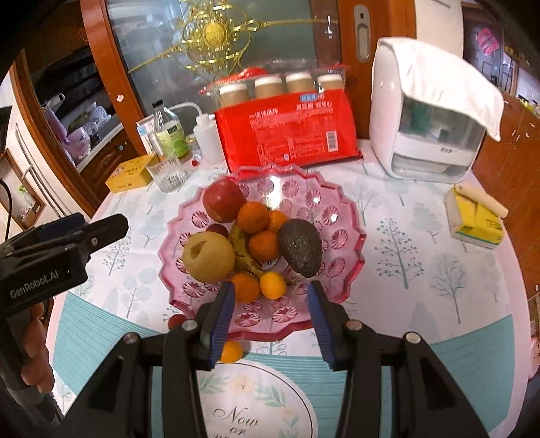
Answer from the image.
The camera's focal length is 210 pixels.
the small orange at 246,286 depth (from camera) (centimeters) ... 23.7
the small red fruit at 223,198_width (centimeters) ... 6.2
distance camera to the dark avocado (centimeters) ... 25.1
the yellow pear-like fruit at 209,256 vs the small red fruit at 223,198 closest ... yellow pear-like fruit
